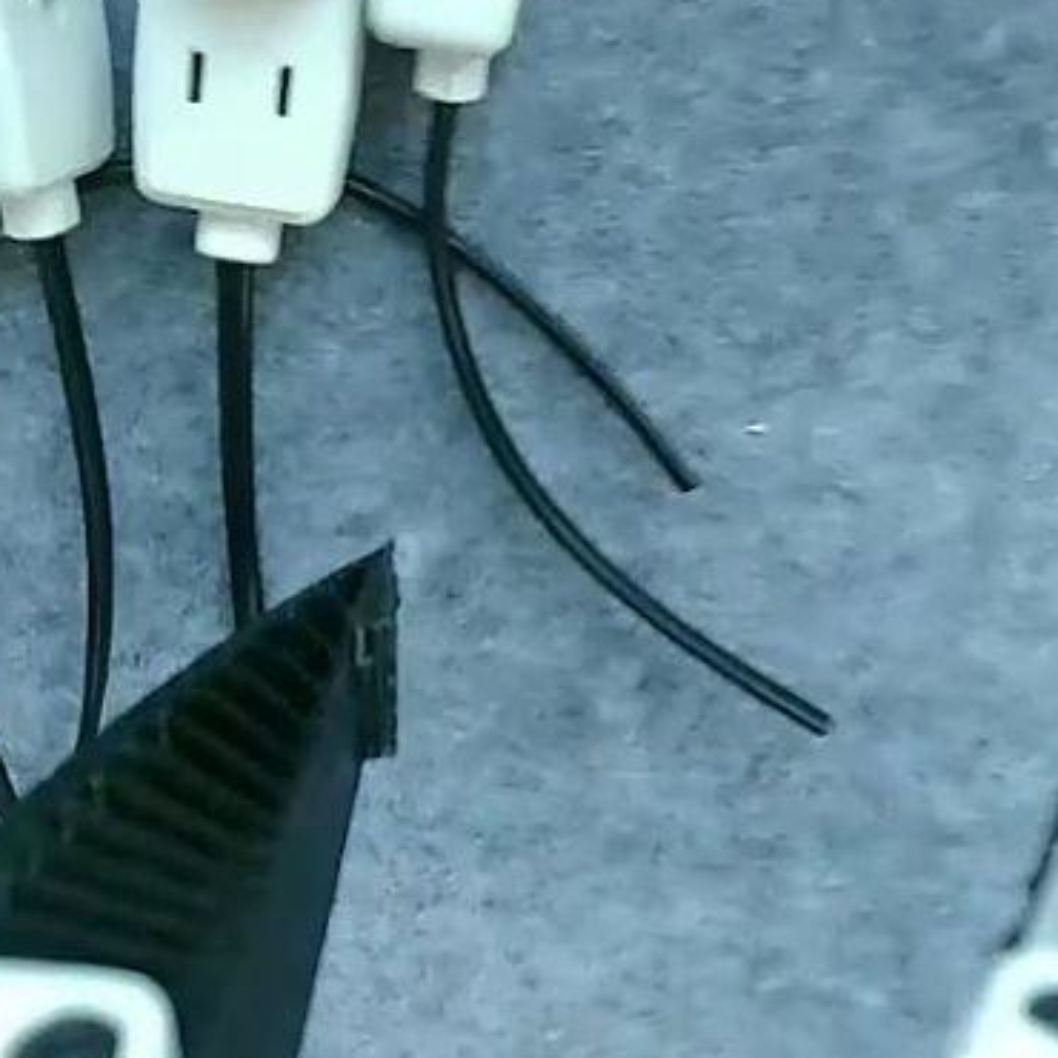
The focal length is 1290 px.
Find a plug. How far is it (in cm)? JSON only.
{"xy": [247, 35], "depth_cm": 17.0}
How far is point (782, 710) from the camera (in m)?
0.21
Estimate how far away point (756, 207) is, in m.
0.20
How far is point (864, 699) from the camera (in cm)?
22.6
